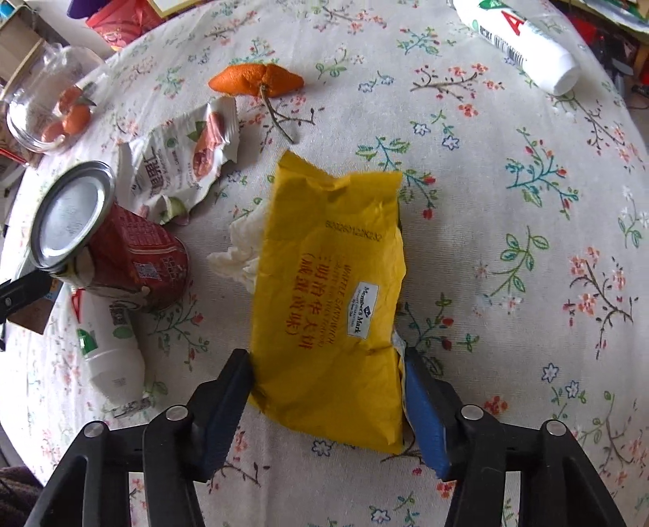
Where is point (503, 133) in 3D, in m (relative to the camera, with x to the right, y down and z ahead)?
(0.110, -0.083, 0.123)

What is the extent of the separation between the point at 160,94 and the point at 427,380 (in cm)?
33.5

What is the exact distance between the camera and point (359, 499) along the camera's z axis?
4.15 inches

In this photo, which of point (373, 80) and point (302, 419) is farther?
point (373, 80)

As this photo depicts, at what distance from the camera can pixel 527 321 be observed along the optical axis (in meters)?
0.104

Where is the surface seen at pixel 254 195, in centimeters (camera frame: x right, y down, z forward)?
(-3.9, -4.3, 15.3)

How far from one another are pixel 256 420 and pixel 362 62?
0.245m

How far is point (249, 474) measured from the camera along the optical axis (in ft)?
0.401

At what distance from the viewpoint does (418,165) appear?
13.3 cm

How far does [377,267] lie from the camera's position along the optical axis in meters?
0.109

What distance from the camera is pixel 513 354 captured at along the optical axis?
0.103 meters

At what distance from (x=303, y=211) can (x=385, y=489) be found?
0.467ft

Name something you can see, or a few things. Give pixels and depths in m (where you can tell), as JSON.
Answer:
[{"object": "crumpled tissue", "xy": [243, 251], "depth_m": 0.125}, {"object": "yellow snack wrapper", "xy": [331, 292], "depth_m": 0.108}, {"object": "torn white snack wrapper", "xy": [183, 158]}, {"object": "red drink can", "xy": [130, 260]}, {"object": "small white bottle", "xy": [112, 357]}, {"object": "orange peel", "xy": [258, 80]}]

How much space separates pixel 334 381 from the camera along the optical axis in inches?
4.18

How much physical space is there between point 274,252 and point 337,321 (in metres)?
0.037

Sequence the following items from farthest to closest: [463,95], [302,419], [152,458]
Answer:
1. [463,95]
2. [302,419]
3. [152,458]

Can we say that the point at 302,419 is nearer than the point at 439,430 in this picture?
No

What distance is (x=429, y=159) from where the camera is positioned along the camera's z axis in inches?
5.21
